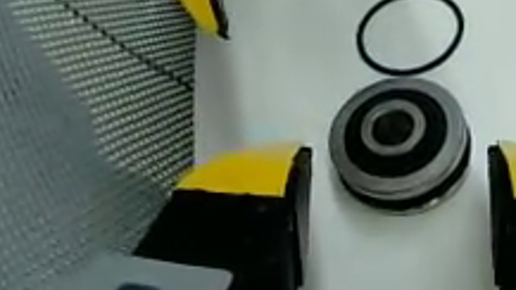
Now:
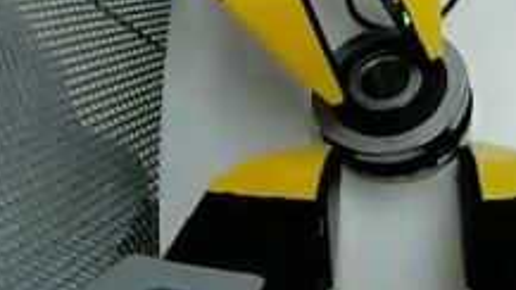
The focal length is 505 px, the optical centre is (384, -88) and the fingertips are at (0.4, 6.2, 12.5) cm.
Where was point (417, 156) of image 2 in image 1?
[425, 192]
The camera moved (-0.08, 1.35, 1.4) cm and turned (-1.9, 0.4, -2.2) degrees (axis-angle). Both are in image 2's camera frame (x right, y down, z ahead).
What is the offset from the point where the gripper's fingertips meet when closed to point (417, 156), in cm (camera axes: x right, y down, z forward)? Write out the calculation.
Same point in image 1: (425, 192)
Lens distortion: too large to triangulate
Depth ≈ 11.1 cm
Right of the camera ≈ 0.8 cm
Down from the camera ≈ 5.9 cm
Offset = (right, down, depth) − fingertips = (0.8, 5.9, 11.1) − (0.4, 6.2, 12.5) = (0.4, -0.3, -1.4) cm
Between the fingers? yes
